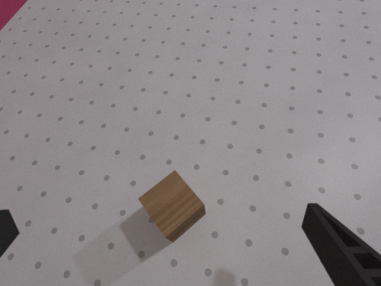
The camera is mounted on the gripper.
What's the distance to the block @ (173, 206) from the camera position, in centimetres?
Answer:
11.0 centimetres
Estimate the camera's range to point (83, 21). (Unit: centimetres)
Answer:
22.6 centimetres
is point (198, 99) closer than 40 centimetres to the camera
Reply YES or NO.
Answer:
YES
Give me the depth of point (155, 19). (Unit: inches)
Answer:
8.5 inches
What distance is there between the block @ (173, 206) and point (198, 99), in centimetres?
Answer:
8.6 centimetres
